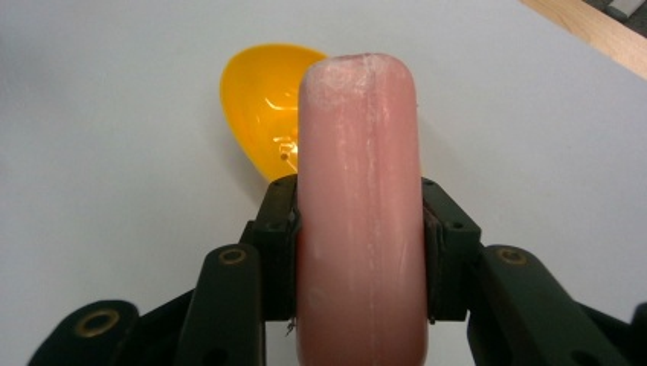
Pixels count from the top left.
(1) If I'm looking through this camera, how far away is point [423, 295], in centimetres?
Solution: 7.7 cm
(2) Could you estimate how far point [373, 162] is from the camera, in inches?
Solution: 3.0 in
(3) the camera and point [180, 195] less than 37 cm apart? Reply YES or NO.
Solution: YES
